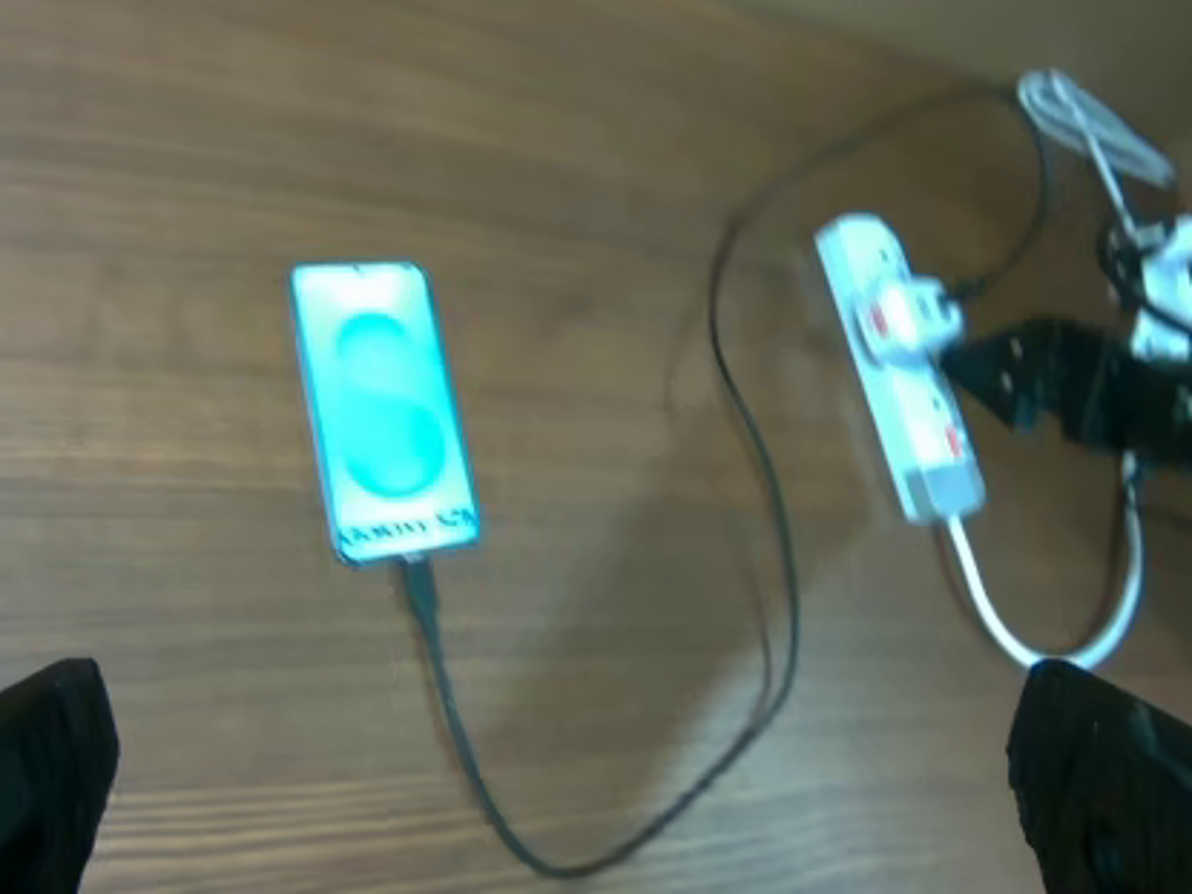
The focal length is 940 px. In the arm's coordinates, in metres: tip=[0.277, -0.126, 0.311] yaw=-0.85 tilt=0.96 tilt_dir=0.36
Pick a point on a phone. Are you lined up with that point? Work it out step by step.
Phone: at (371, 346)
Spot straight below the gripper: (188, 764)
Error right in the image ≈ 0.052 m
Error up in the image ≈ 0.190 m
Image right, in the arm's axes = (cos(yaw), sin(yaw)) = (cos(-0.85), sin(-0.85)) = (0.660, -0.751)
Image up, in the arm's axes = (-sin(yaw), cos(yaw)) = (0.751, 0.660)
Move = error right × image right + error up × image up = 0.052 × (0.660, -0.751) + 0.190 × (0.751, 0.660) = (0.177, 0.086) m
New position = tip + move = (0.277, -0.126) + (0.177, 0.086) = (0.454, -0.040) m
Length of the move = √(0.177² + 0.086²) = 0.197 m
Lined up (within 0.02 m)? 0.197 ≥ 0.02, so no
